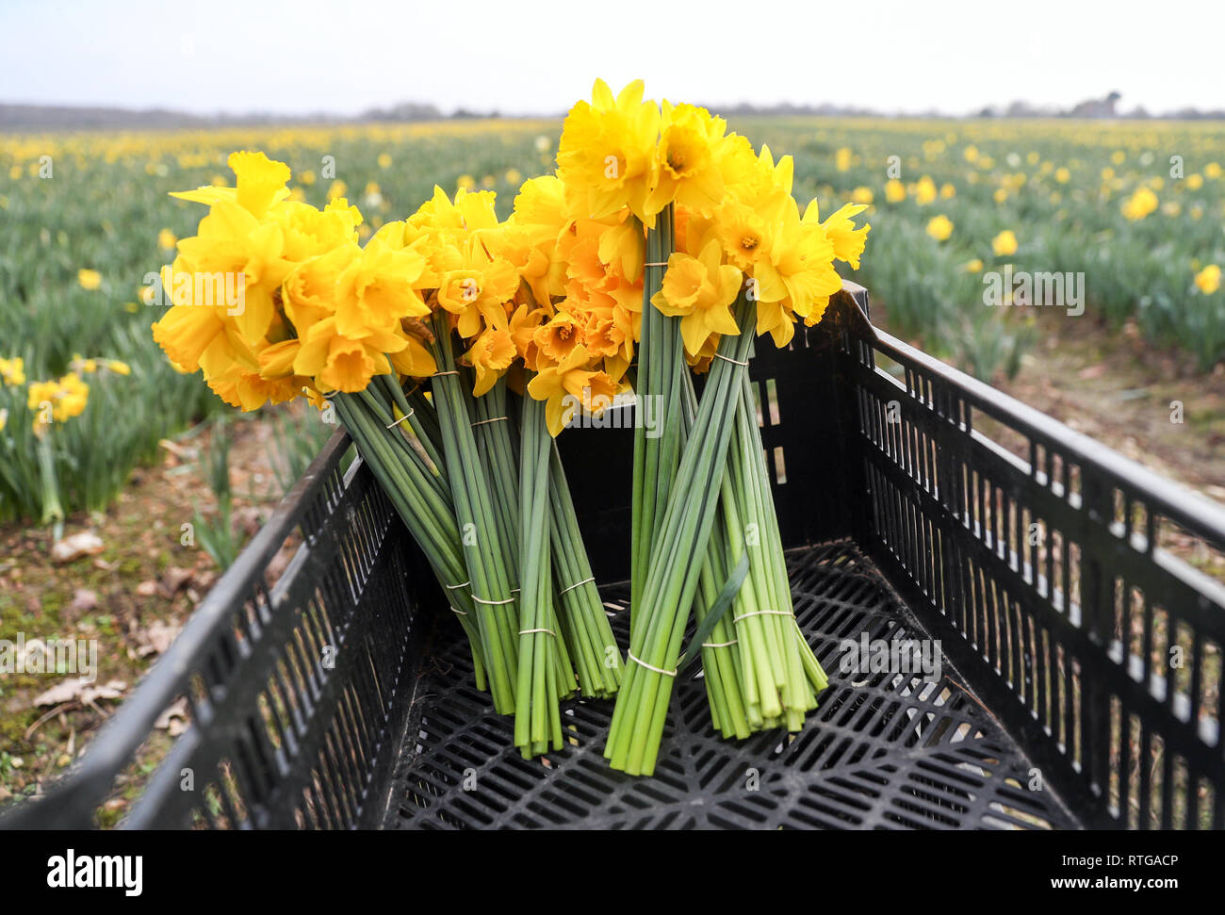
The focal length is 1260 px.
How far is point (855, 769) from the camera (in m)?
0.71
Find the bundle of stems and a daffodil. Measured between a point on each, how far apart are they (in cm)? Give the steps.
Bundle of stems: at (677, 558), depth ≈ 73.3 cm
Daffodil: at (611, 152), depth ≈ 68.7 cm
Offset across the image ≈ 22.8 cm
Depth offset = 73.3 - 68.7 = 4.6 cm
Distance = √(offset across the image² + depth offset²) = √(22.8² + 4.6²) = 23.3 cm
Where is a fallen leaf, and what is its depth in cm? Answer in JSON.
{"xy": [80, 693], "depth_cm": 120.0}
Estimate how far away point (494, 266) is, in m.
0.76
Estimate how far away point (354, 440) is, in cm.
76.2
